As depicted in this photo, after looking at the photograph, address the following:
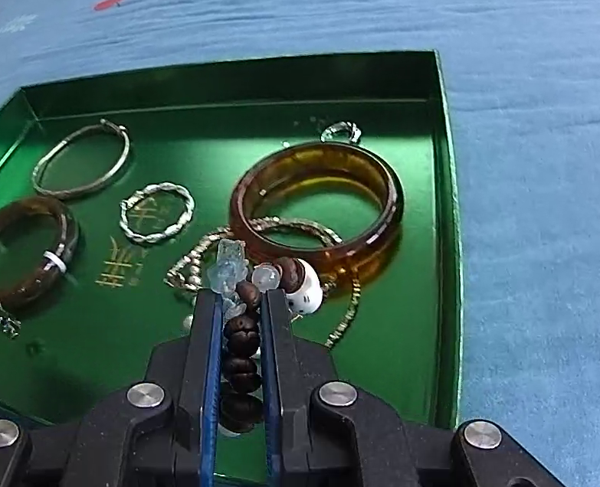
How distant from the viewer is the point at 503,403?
0.493ft

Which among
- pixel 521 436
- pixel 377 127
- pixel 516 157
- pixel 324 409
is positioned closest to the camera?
pixel 324 409

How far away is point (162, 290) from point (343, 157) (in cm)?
10.4

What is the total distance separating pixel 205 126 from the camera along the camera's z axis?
0.274m

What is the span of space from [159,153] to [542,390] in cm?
23.3

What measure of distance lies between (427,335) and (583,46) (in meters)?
0.260

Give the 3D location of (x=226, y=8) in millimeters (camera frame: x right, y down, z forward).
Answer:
(-67, -224, 408)

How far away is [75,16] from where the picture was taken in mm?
493

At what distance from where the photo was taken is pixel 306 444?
7.2cm

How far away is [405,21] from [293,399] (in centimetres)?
33.5

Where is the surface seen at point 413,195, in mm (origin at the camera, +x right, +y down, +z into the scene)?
(53, -21, 217)

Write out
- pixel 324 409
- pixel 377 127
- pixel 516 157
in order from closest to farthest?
pixel 324 409 < pixel 516 157 < pixel 377 127

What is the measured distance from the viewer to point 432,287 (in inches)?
7.23

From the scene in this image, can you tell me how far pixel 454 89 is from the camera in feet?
0.876

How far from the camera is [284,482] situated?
0.067 m

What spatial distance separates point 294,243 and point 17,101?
0.829ft

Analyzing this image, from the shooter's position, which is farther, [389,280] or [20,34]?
[20,34]

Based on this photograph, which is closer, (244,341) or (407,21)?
(244,341)

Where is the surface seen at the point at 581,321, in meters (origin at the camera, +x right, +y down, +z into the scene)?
(0.112, 0.034, 0.162)

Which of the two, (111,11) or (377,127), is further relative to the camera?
(111,11)

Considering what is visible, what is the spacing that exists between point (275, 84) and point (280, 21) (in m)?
0.139

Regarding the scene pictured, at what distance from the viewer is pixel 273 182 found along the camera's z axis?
0.224 meters

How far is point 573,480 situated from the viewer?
12.7cm
